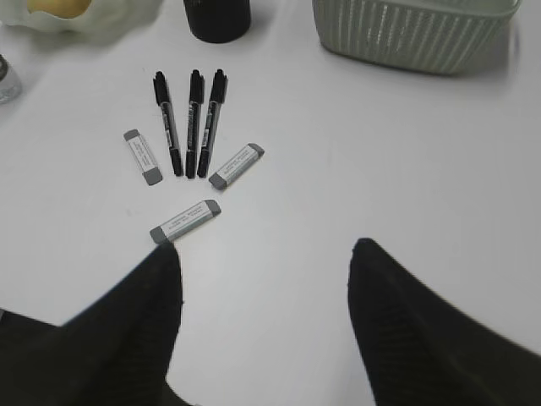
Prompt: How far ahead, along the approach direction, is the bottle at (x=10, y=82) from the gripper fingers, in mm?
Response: 346 millimetres

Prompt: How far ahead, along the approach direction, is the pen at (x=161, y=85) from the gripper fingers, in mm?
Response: 347 millimetres

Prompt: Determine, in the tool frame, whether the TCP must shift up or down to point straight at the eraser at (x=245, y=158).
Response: down

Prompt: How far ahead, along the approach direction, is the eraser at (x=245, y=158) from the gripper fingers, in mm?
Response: 264 millimetres

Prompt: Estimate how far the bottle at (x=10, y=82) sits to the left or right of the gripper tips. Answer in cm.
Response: left: 26 centimetres

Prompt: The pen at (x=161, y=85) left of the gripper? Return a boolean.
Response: true

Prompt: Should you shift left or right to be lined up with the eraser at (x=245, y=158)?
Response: left

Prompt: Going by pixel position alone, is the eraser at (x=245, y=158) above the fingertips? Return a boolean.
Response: true

